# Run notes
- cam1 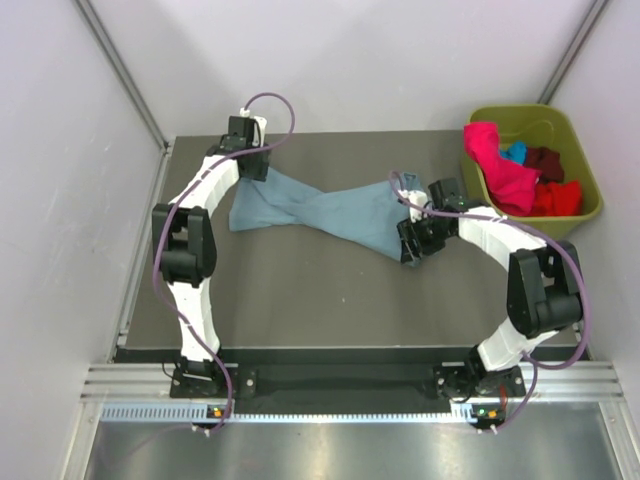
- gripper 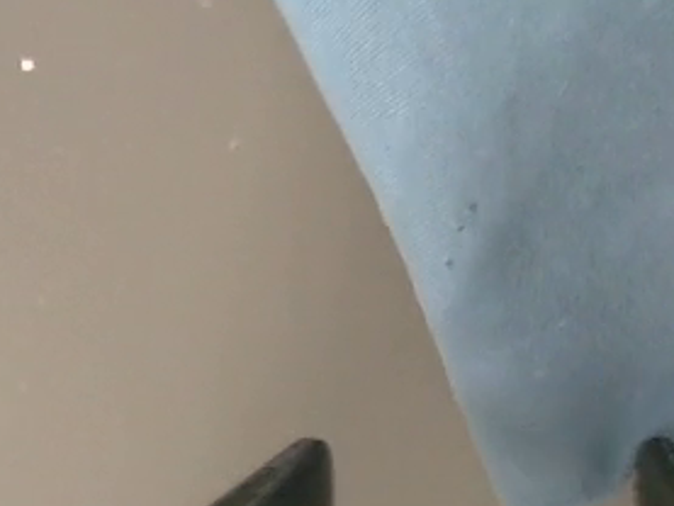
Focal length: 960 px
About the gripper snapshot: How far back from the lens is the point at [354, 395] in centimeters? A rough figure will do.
20
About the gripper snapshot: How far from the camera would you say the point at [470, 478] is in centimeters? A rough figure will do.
20
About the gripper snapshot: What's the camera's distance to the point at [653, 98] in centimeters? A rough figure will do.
12
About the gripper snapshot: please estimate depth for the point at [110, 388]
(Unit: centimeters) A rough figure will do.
23
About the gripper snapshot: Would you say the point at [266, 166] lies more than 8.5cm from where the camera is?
yes
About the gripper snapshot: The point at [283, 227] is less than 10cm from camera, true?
no
